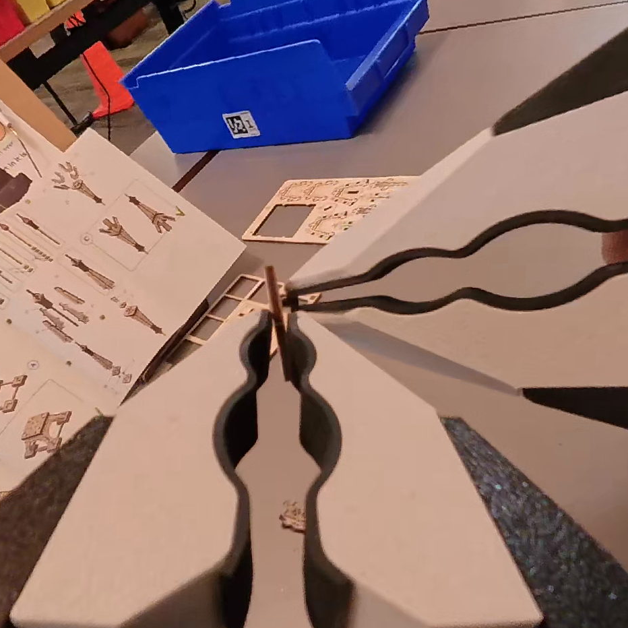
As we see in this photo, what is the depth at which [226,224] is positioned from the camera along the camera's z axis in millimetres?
549

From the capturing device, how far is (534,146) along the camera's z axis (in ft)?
0.409

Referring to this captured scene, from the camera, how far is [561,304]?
0.125 m

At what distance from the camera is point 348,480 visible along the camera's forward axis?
0.269ft

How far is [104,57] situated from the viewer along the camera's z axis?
336.9 centimetres

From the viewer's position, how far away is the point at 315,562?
6.9 centimetres

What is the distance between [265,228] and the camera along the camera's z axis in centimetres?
52.0

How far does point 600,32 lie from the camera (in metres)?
0.569

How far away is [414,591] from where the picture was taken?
0.214 feet
